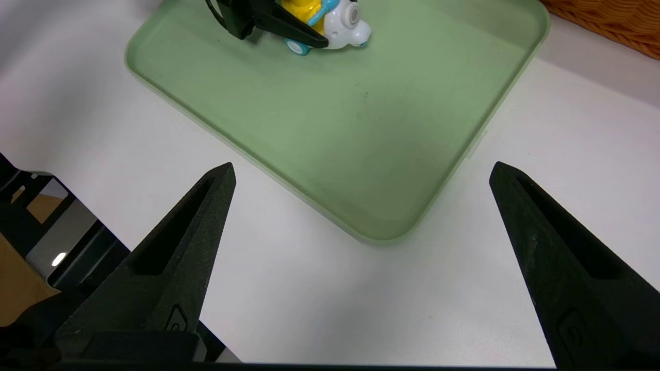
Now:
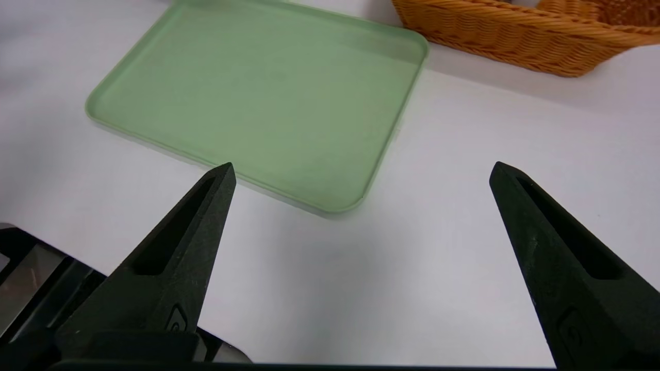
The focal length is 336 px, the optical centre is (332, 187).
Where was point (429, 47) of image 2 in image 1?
[549, 24]
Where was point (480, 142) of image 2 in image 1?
[588, 183]
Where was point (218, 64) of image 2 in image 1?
hidden
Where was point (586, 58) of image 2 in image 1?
out of view
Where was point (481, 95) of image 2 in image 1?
[609, 112]
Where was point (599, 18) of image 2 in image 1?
out of view
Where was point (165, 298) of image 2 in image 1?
on the gripper
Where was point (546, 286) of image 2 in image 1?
on the gripper
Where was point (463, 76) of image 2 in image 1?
[590, 77]
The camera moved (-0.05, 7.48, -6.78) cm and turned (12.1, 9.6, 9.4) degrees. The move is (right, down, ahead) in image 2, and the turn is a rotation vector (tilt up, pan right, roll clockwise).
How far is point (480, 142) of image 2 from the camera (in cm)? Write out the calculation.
In image 1: (588, 183)
Lens distortion: small
With the camera's turn undone = (588, 183) rotated by (-12.1, -9.6, -9.4) degrees = (512, 217)
Disparity in y = 217 − 142 = 75 px
Pixels from centre = 217 − 187 = 30 px
Depth = (focal length × move down − pixels from centre × move ahead) ÷ disparity = (336 × 7.48 − 30 × (-6.78)) ÷ 75 = (2513.28 − (-203.4)) ÷ 75 = 2716.68 ÷ 75 = 36.2 cm
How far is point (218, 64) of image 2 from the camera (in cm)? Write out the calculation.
In image 1: hidden, so can't triangulate
Estimated depth ≈ 44.2 cm
